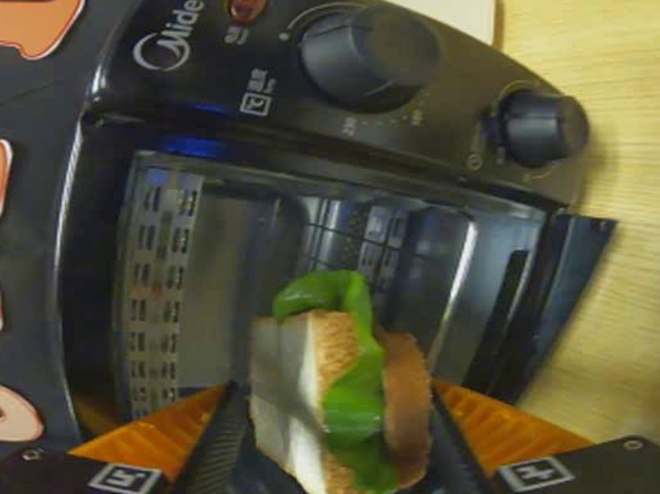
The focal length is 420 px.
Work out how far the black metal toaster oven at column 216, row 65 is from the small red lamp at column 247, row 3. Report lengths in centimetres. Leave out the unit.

2

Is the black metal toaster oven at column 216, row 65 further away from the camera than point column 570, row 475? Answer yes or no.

yes

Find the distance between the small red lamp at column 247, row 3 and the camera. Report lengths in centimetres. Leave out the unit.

9

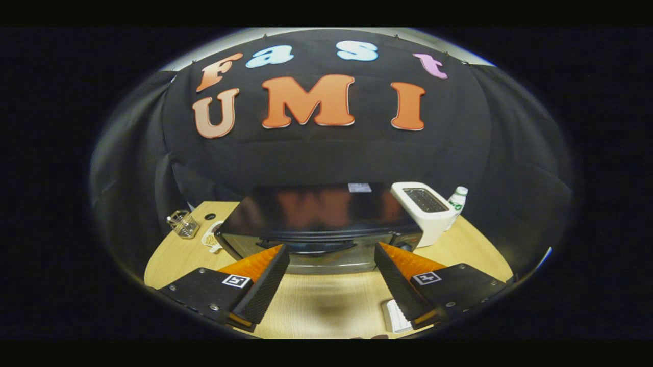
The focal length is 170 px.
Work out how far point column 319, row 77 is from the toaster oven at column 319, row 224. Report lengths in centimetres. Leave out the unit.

64

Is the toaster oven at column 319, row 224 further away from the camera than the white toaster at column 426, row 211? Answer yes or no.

no

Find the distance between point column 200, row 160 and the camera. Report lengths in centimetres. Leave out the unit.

71

